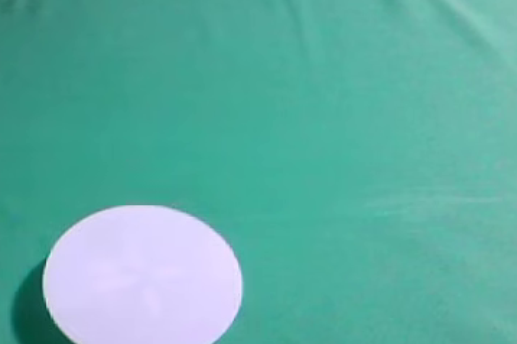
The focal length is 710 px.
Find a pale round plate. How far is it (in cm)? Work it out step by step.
Pixel: (142, 285)
Edges: (42, 286), (241, 286)
Apparent size = 241 − 42 = 199 px
True size ≈ 11.8 cm
Depth = focal length × true size ÷ apparent size = 710 × 11.8 ÷ 199 = 42.1 cm
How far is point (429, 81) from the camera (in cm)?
54.1
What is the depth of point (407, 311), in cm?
40.4
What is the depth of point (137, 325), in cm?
40.4
